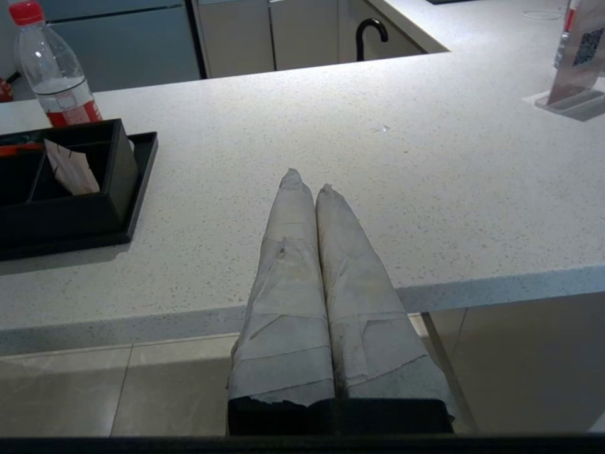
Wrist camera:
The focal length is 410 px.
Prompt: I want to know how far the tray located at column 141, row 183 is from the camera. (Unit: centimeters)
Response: 48.5 cm

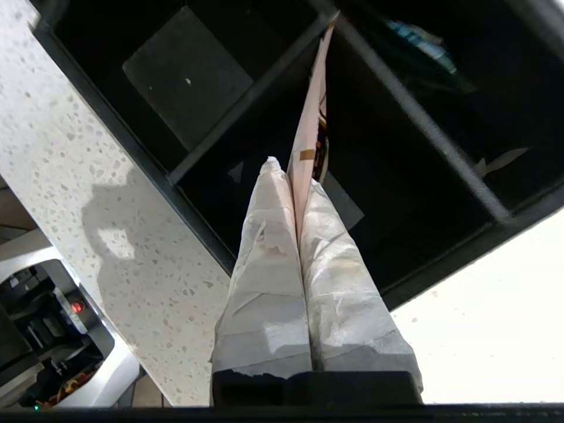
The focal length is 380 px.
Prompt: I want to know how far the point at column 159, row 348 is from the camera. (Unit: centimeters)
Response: 21.2 cm

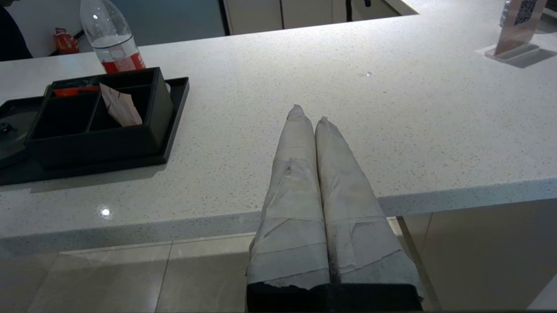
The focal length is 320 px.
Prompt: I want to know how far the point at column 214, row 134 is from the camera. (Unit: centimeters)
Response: 46.8 cm

